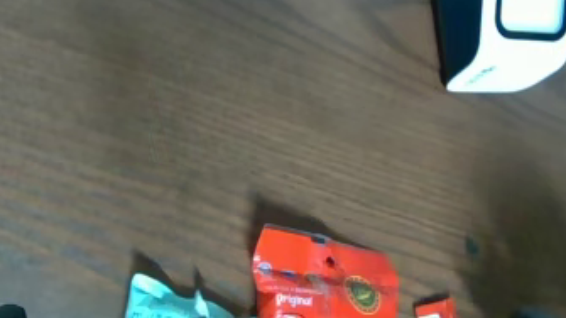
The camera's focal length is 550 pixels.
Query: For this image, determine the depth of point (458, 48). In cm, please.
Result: Approx. 43.0 cm.
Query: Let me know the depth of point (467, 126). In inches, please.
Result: Approx. 18.1 in.
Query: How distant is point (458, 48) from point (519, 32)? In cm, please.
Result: Approx. 4.4 cm.
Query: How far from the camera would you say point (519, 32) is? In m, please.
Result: Approx. 0.408 m.
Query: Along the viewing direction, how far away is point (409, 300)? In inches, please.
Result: Approx. 16.2 in.
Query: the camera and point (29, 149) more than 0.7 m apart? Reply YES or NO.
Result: NO.
